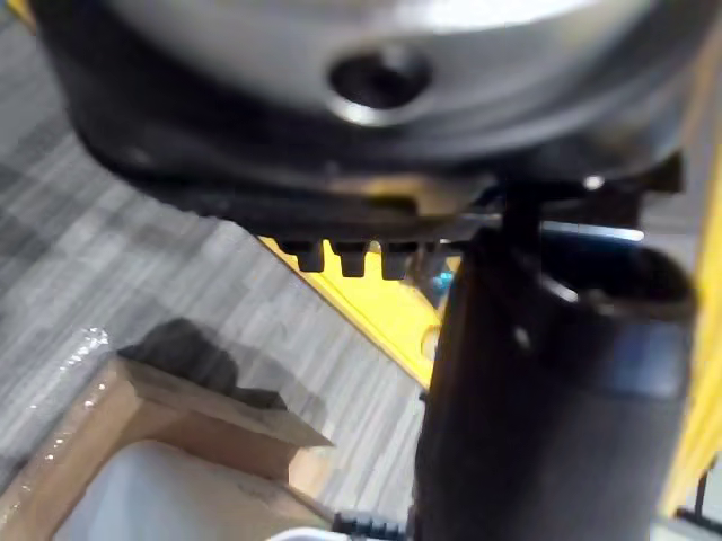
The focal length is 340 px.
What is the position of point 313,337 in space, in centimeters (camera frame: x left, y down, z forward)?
(18.8, 14.7, 101.6)

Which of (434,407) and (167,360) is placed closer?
(434,407)

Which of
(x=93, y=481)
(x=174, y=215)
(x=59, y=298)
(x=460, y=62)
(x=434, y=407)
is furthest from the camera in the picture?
(x=174, y=215)

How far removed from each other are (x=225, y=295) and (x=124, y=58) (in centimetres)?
80.6

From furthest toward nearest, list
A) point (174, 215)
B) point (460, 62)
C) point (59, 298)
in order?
point (174, 215) → point (59, 298) → point (460, 62)

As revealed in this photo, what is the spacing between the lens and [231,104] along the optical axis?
0.05 meters

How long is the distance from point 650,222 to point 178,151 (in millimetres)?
223

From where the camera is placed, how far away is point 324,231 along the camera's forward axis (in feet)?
0.23

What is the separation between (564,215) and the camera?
0.170 ft

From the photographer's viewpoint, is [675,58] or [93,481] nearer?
[675,58]

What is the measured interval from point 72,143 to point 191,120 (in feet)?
2.35

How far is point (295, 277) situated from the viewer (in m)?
0.91

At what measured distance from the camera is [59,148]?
1.749 feet

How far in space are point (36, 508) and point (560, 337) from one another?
2.633 feet

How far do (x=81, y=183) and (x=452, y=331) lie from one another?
0.74 m

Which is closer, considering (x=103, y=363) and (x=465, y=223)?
(x=465, y=223)

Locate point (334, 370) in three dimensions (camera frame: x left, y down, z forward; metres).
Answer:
(0.136, 0.272, 1.125)

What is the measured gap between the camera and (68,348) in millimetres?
598

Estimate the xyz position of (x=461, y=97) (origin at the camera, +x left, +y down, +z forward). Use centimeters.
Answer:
(-1.1, -2.5, 4.4)

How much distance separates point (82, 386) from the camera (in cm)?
62.4

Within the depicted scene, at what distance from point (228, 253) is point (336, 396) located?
0.64 metres

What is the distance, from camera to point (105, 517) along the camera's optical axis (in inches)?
15.42

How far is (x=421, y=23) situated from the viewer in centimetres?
3.7
